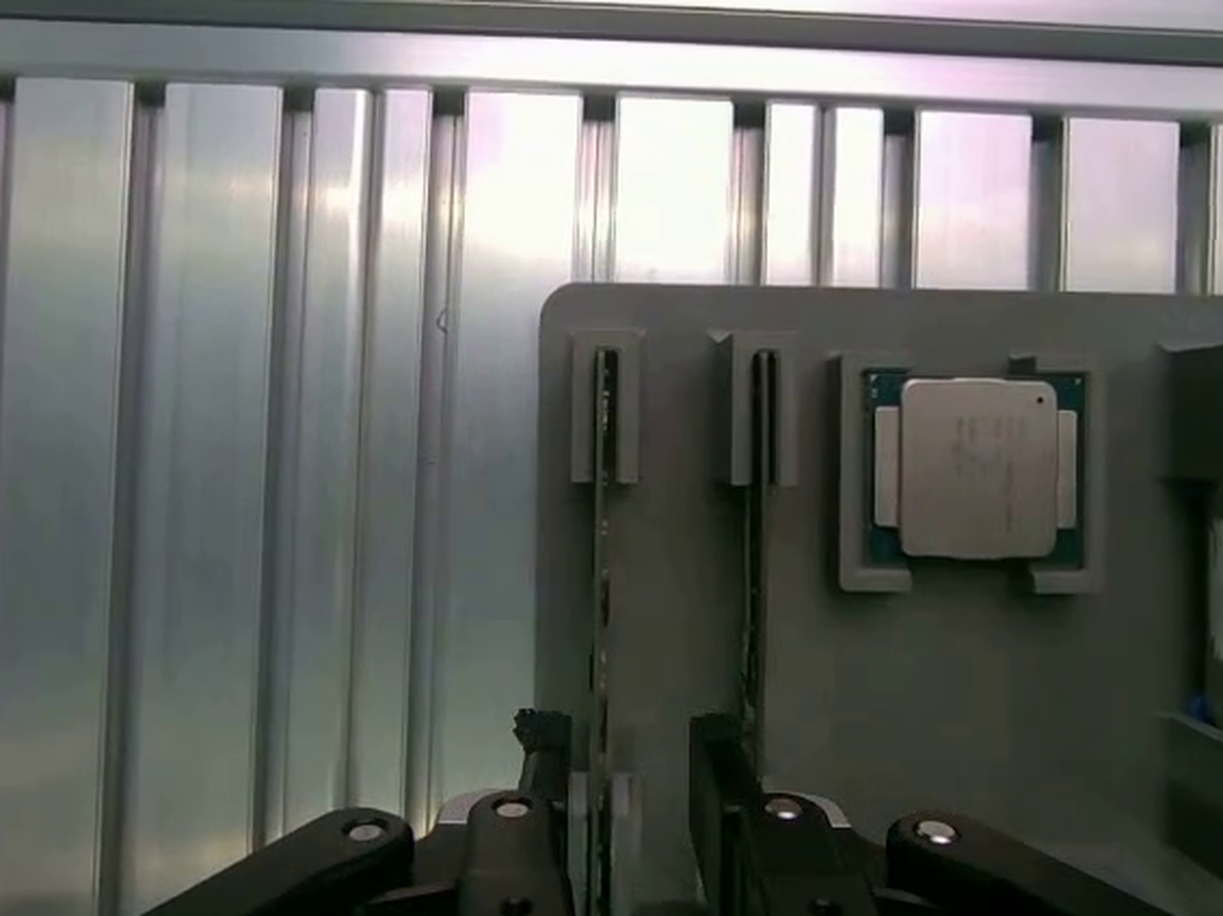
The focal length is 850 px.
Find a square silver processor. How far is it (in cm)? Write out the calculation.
Location: (975, 465)
Edge pixels: (978, 379), (978, 558)
Apparent size = 558 - 379 = 179 px
Actual size ~ 4.3 cm
Distance from the camera = focal length * actual size / apparent size = 850 * 4.3 / 179 = 20.4 cm
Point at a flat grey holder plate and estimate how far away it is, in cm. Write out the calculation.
Location: (852, 716)
Edge pixels: (538, 592), (1197, 603)
Apparent size = sqrt((1197 - 538)**2 + (603 - 592)**2) = 659 px
Actual size ~ 16.8 cm
Distance from the camera = focal length * actual size / apparent size = 850 * 16.8 / 659 = 21.7 cm
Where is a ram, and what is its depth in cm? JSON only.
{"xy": [603, 545], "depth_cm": 20.1}
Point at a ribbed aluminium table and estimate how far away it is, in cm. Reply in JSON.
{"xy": [227, 545], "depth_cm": 22.2}
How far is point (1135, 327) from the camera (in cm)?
21.8
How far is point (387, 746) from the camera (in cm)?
22.1
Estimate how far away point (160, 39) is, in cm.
22.5
